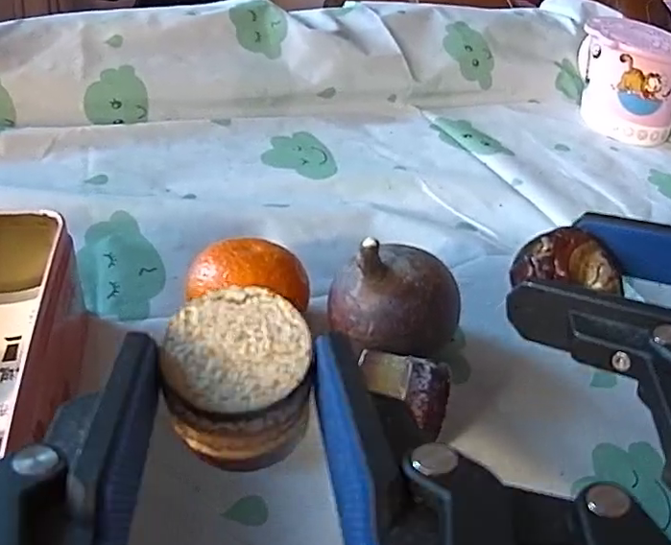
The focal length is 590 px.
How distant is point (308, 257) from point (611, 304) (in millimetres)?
156

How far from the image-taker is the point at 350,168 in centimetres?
34.7

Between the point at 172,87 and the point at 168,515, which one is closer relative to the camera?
the point at 168,515

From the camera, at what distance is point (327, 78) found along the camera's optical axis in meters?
0.407

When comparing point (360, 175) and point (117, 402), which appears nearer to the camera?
point (117, 402)

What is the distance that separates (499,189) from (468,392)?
162mm

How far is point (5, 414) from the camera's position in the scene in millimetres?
175

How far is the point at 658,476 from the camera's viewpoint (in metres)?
0.186

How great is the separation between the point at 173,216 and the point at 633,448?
0.755ft

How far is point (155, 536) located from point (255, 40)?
352 mm

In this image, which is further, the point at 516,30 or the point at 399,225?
the point at 516,30

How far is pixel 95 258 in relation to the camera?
9.93 inches

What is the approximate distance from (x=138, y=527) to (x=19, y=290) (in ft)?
0.394

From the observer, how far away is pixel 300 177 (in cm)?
33.2

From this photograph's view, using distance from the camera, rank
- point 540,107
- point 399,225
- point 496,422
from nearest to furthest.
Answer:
point 496,422 → point 399,225 → point 540,107

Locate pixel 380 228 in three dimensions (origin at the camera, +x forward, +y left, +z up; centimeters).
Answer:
(29.2, -2.3, 2.1)

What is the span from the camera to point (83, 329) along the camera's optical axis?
0.209 meters

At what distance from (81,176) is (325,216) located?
14.2 cm

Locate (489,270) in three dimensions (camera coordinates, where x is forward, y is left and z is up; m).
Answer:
(0.275, -0.074, 0.000)

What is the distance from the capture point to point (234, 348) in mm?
119

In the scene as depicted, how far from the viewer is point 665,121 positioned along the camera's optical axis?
0.424 metres

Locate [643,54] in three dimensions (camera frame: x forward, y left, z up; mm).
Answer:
(388, -246, 157)

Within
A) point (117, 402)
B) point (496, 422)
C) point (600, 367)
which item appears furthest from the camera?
point (496, 422)
